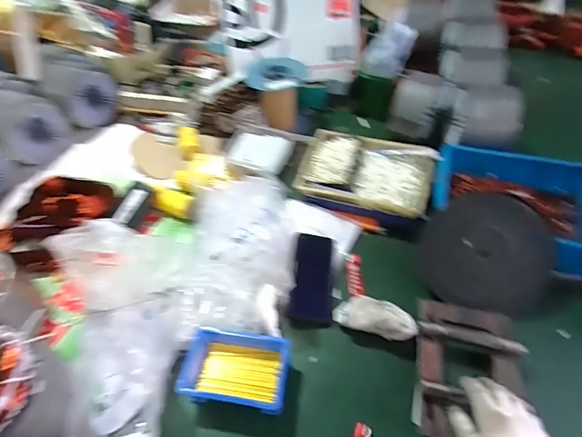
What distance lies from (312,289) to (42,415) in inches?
16.47

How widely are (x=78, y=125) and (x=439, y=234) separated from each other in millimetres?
959

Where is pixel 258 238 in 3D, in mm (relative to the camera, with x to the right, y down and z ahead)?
(-61, 38, 687)

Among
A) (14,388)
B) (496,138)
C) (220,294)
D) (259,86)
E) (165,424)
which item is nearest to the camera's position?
(14,388)

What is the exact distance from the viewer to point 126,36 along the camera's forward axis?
3.642ft

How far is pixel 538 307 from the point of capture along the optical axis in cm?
60.1

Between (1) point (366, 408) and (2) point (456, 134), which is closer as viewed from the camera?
(1) point (366, 408)

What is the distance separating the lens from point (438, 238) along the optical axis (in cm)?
64.1

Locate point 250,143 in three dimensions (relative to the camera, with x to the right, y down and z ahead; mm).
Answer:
(-96, -177, 853)

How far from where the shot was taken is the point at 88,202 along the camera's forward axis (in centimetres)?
75.1

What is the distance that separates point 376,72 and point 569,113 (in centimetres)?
76.3

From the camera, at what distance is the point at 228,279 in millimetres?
611

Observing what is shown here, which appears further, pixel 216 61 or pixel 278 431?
pixel 216 61

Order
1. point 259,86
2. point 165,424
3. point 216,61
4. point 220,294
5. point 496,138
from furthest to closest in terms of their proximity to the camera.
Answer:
point 216,61 → point 259,86 → point 496,138 → point 220,294 → point 165,424

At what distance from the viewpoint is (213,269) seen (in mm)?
625

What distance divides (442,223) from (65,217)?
2.457ft

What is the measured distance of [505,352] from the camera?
0.530m

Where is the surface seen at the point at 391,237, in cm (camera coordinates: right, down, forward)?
(20.2, 3.8, 72.6)

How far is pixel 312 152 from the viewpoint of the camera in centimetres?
76.9

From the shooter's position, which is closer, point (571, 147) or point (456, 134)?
point (456, 134)

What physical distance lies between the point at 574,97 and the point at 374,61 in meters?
0.780

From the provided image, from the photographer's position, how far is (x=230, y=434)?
1.707 ft

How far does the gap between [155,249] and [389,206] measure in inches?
17.15
